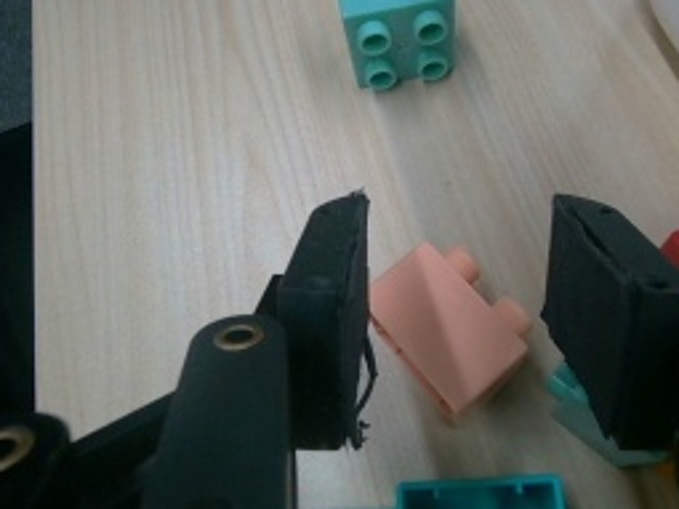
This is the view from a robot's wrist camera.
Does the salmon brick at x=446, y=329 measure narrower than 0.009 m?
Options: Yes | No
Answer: No
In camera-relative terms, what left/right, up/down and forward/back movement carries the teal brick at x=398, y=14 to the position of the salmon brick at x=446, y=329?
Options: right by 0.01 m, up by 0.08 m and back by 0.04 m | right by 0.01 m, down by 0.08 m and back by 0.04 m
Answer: right by 0.01 m, down by 0.08 m and back by 0.04 m
